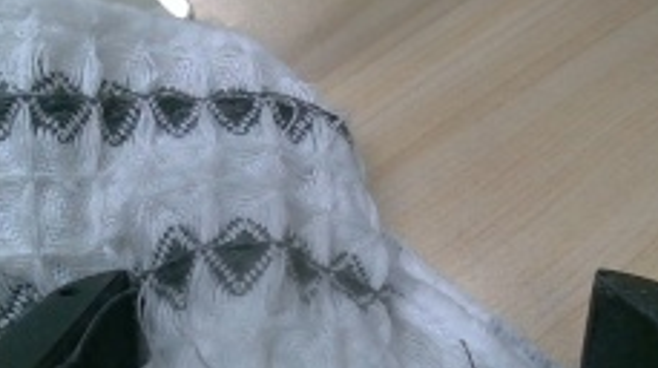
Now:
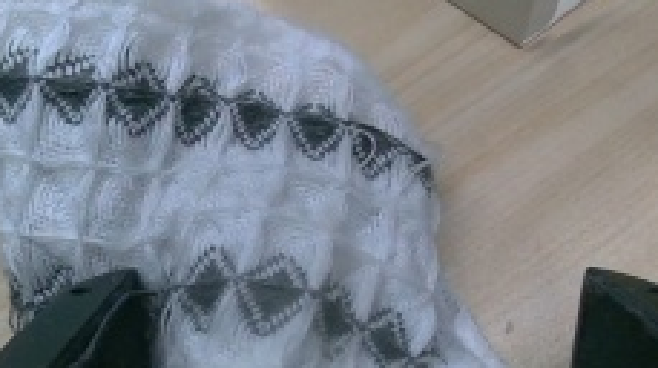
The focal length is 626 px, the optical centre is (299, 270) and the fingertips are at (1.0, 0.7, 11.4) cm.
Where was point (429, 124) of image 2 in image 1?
[327, 88]
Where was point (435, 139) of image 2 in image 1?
[336, 101]
